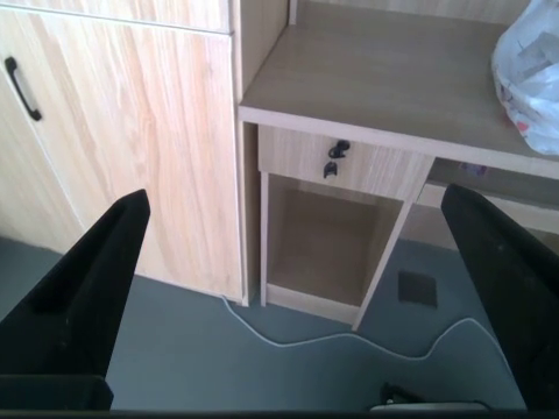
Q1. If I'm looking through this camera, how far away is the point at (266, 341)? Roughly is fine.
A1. 106 cm

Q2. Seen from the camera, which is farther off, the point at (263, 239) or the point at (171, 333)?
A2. the point at (171, 333)

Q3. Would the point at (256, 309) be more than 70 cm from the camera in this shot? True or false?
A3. true

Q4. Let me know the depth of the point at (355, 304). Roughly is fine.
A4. 102 cm

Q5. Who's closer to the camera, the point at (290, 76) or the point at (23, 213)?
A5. the point at (290, 76)

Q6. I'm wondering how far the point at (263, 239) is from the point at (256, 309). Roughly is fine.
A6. 31 cm

